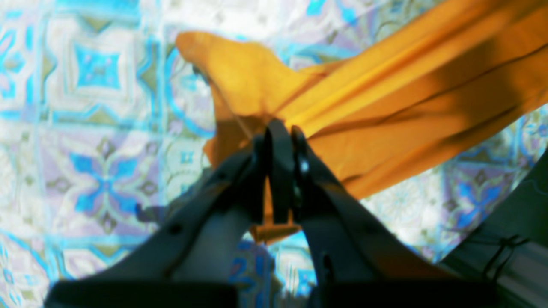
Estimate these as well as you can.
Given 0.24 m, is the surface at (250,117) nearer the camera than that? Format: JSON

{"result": true}

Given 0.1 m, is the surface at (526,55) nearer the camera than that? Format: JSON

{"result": false}

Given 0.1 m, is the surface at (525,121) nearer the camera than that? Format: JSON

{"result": false}

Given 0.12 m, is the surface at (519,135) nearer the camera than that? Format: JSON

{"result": false}

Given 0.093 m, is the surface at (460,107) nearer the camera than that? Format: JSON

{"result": false}

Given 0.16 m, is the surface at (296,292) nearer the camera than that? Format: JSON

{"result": false}

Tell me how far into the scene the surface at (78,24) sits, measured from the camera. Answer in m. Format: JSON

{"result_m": 0.165}

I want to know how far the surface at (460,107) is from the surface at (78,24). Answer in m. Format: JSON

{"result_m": 0.319}

